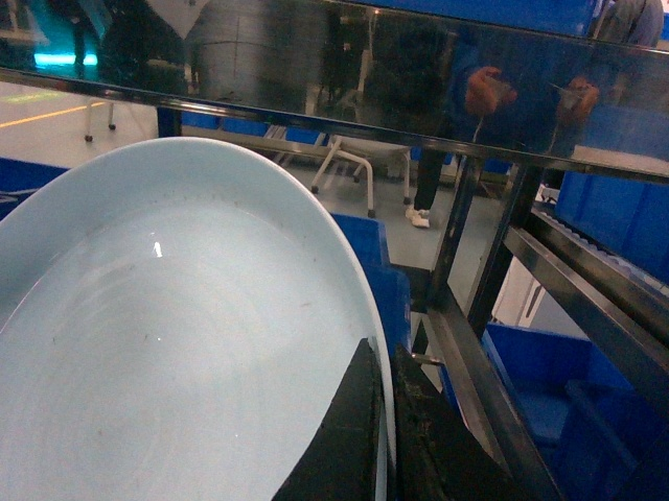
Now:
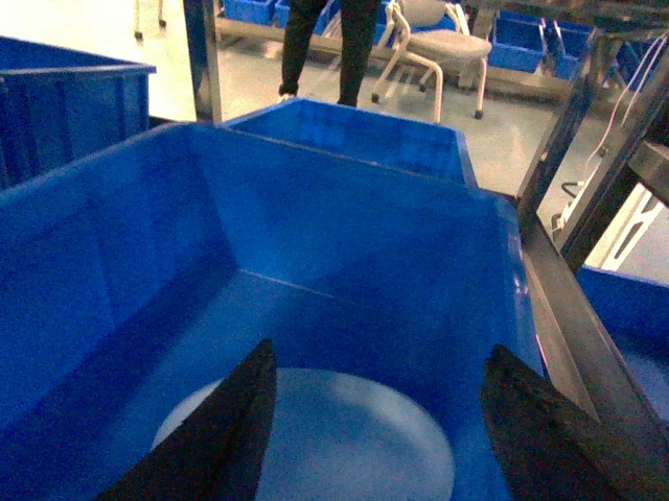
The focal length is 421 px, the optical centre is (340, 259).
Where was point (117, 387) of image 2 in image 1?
hidden
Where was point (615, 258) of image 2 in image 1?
[526, 316]
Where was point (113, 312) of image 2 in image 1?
hidden
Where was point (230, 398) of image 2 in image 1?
on the gripper
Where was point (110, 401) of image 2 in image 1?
hidden
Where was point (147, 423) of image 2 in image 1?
hidden
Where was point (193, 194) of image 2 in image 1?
hidden
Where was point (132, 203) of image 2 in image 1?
hidden
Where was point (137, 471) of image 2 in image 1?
on the gripper
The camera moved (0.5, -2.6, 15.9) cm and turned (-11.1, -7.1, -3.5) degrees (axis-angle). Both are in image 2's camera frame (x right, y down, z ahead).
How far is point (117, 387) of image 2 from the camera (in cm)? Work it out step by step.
Same point in image 1: hidden, so can't triangulate
Depth ~ 33.8 cm
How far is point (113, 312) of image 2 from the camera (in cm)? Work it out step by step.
Same point in image 1: hidden, so can't triangulate
Depth ~ 37.1 cm
